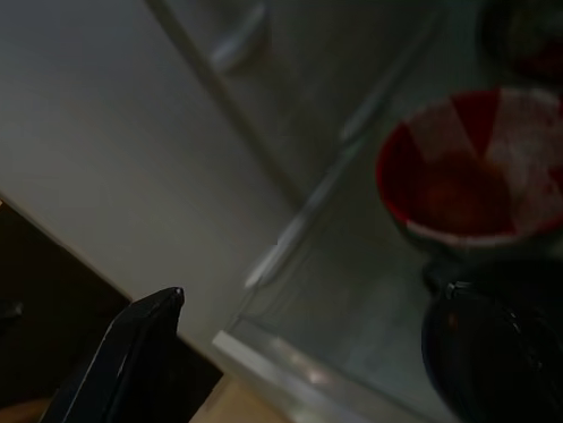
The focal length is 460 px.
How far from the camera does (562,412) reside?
6.7 cm

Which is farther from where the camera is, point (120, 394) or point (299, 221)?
point (299, 221)

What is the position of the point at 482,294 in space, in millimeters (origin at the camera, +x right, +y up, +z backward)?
(41, -17, -94)

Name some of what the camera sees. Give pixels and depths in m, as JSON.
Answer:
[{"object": "mug", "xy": [504, 328], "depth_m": 0.082}]

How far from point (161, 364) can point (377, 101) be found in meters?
0.38

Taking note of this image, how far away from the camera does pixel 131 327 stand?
0.271 ft

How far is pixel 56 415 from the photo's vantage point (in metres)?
0.07

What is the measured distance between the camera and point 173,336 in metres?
0.10

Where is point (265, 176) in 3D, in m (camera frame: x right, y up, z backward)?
(-0.012, 0.027, -0.349)

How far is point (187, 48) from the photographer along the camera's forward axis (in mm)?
268

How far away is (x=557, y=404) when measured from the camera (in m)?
0.07

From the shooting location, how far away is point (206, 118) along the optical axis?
294mm

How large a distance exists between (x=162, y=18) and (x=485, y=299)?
0.741 feet

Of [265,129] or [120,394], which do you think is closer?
[120,394]

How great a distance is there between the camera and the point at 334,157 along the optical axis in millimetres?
400

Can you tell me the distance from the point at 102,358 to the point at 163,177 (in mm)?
214

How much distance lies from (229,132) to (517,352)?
258 millimetres
